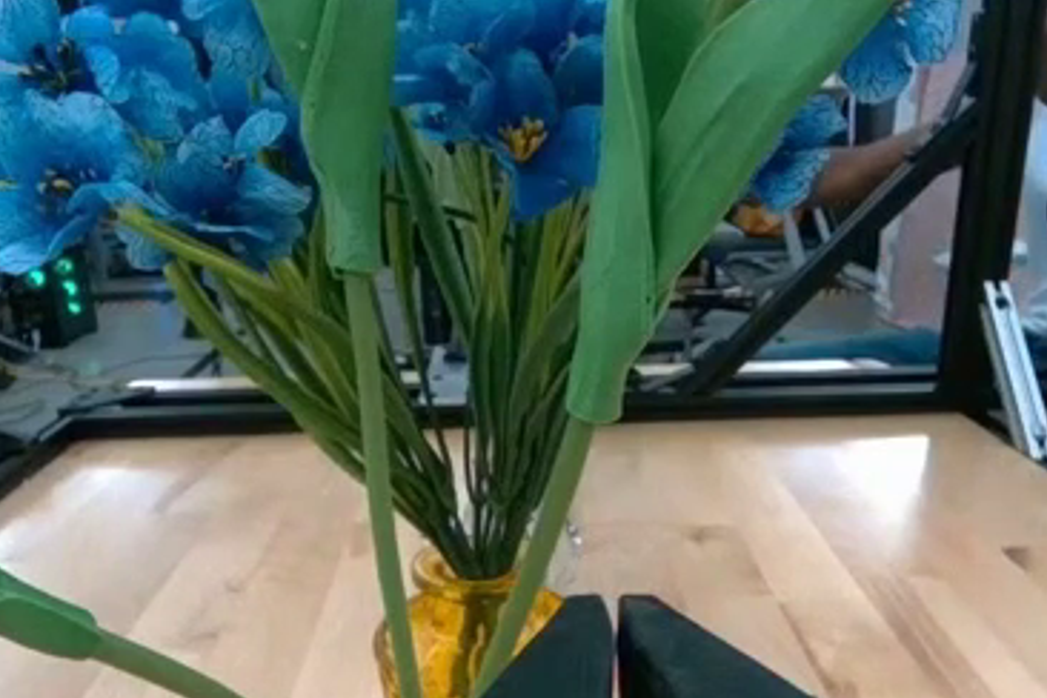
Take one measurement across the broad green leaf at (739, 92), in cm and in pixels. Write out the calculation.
Real size ≈ 1.4 cm
Edges: (695, 57), (783, 127)
Size in pixels = √((783 − 695)² + (127 − 57)²) = 112 px
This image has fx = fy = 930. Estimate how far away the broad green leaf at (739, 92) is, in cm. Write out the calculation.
Distance = focal length × real size / size in pixels = 930 × 1.4 / 112 = 11.6 cm
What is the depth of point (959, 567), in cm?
51.0
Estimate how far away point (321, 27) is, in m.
0.155
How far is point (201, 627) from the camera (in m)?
0.474
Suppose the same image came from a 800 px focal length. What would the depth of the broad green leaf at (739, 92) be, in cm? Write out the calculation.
Distance = focal length × real size / size in pixels = 800 × 1.4 / 112 = 10.0 cm
